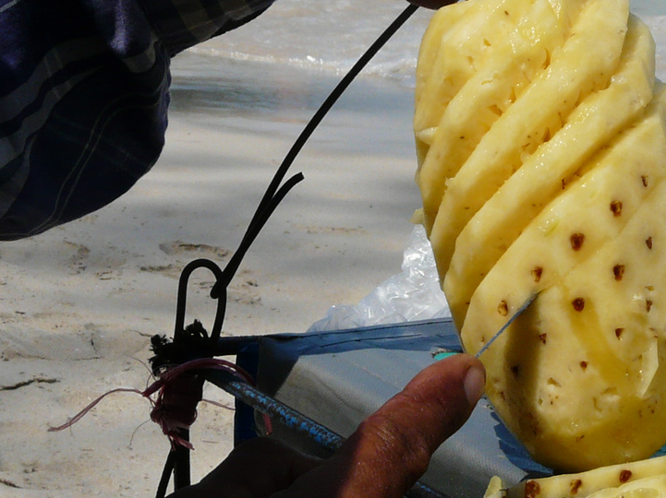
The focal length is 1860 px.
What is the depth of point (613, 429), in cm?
59.5
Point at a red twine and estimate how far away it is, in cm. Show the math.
Position in the image: (173, 398)
Endpoints: (51, 431), (248, 372)
Span in the image = √((248 - 51)² + (431 - 372)²) = 206 px
Physical span ≈ 7.5 cm
Distance from the camera = focal length × physical span / span in the image = 1860 × 7.5 / 206 = 67.7 cm
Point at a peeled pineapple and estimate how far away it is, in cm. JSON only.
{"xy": [563, 218], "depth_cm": 58.3}
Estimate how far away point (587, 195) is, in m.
0.583
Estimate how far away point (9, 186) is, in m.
0.648
